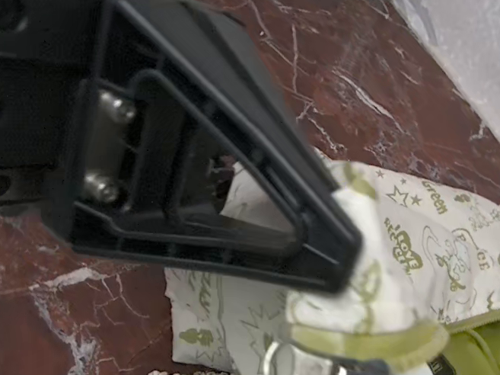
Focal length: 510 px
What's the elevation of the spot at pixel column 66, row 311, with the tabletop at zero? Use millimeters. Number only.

0

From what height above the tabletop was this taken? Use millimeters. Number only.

361

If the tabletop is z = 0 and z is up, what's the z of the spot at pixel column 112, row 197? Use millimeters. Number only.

249

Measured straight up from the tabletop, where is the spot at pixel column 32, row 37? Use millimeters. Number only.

284

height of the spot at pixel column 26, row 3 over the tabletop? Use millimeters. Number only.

290

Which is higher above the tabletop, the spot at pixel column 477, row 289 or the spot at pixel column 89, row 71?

spot at pixel column 89, row 71

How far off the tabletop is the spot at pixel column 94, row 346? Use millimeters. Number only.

0

